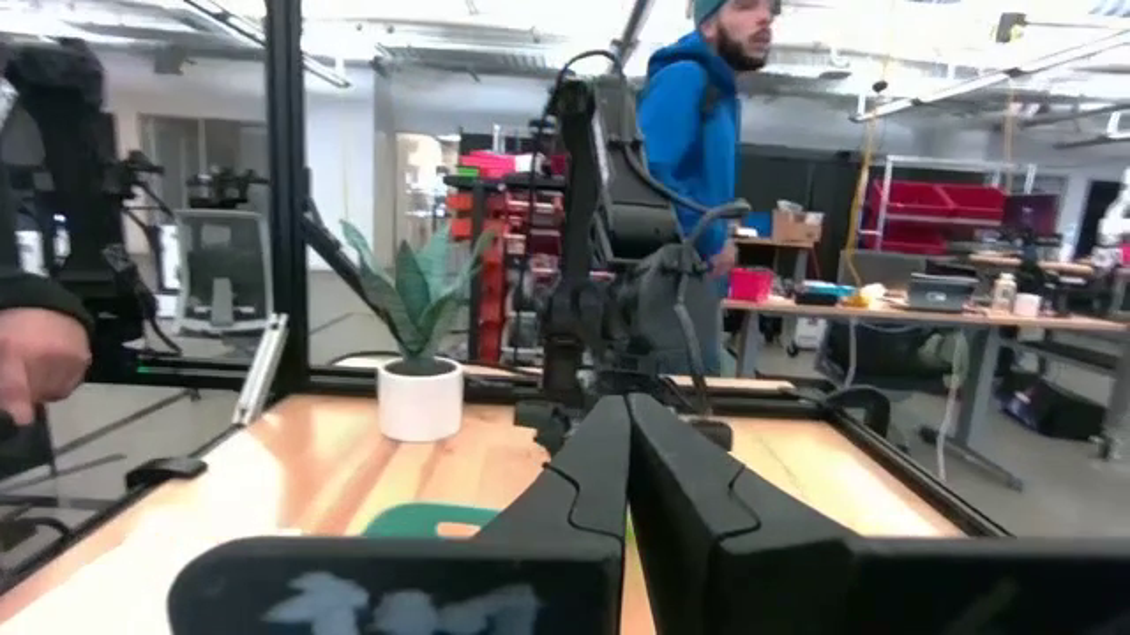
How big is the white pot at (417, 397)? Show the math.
Physical size ~ 9.2 cm
Opposite edges: (378, 400), (461, 400)
Size in pixels = 461 - 378 = 83 px
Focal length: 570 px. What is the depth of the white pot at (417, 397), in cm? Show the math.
Depth = focal length * physical size / size in pixels = 570 * 9.2 / 83 = 63.2 cm
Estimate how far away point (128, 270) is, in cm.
73.2
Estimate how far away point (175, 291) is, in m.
3.242
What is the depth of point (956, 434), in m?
2.872
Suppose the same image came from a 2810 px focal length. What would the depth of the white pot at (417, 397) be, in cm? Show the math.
Depth = focal length * physical size / size in pixels = 2810 * 9.2 / 83 = 311.5 cm
